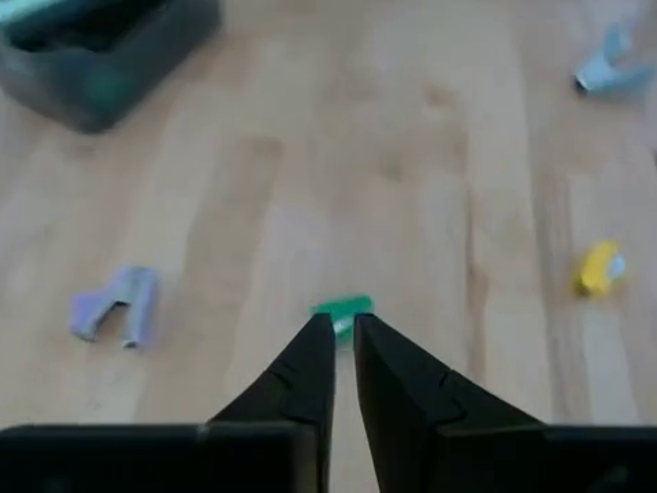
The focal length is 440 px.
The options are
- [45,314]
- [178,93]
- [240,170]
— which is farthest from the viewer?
[178,93]

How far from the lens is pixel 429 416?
0.200 ft

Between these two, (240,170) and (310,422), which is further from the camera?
(240,170)

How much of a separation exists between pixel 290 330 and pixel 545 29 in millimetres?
363

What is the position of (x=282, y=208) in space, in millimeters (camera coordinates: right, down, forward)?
(-33, -26, 311)

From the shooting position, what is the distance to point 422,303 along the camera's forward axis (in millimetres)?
282

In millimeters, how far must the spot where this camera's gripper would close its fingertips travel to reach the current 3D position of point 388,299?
176

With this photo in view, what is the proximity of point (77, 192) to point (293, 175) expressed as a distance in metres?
0.158

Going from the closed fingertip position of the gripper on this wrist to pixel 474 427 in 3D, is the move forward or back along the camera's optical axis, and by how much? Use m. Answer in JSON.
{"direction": "back", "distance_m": 0.052}

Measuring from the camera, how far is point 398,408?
7.3cm

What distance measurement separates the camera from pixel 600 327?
27.9 centimetres

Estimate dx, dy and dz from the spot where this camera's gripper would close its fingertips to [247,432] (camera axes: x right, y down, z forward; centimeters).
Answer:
(-1.0, -0.5, -7.5)

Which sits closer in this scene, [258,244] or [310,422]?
[310,422]

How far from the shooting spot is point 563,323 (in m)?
0.280

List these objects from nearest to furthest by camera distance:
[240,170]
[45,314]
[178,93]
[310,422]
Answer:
[310,422] < [45,314] < [240,170] < [178,93]

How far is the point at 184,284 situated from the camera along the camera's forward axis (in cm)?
28.0

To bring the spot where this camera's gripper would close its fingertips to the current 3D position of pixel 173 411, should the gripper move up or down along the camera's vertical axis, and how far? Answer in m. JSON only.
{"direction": "down", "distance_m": 0.073}

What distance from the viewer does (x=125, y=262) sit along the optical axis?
0.286 meters

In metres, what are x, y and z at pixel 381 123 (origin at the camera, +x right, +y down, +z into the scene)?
(0.041, -0.096, 0.353)

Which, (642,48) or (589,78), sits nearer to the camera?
(589,78)

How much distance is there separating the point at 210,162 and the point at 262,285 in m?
0.109

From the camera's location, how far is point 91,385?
24.7 cm

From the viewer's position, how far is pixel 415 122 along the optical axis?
355mm

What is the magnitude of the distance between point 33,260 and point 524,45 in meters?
0.433

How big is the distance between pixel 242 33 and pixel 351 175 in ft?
0.607

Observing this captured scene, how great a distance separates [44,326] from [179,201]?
0.118m

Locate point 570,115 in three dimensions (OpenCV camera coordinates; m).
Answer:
(0.191, -0.104, 0.364)
